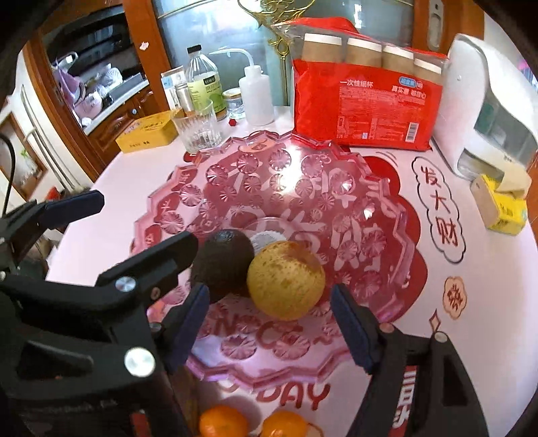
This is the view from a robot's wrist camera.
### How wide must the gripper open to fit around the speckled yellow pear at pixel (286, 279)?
~6.3 cm

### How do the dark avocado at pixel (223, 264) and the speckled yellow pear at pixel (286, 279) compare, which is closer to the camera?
the speckled yellow pear

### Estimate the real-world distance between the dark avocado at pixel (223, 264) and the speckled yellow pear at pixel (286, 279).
~6.1 cm

